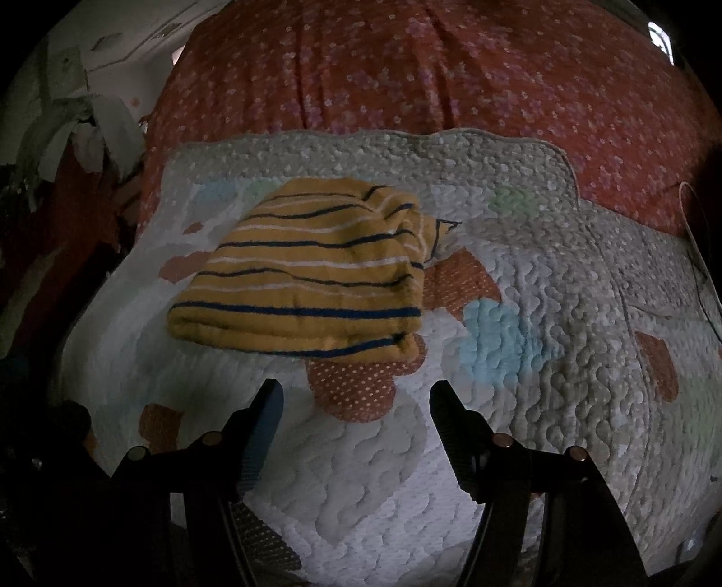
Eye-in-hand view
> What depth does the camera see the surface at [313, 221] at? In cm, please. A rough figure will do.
25 cm.
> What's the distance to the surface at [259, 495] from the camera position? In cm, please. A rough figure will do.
15 cm.
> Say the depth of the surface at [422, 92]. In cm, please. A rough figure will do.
34 cm.
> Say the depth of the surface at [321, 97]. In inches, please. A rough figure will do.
15 in.
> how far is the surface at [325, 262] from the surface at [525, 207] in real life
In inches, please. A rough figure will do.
13 in.
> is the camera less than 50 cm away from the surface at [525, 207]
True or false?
True.
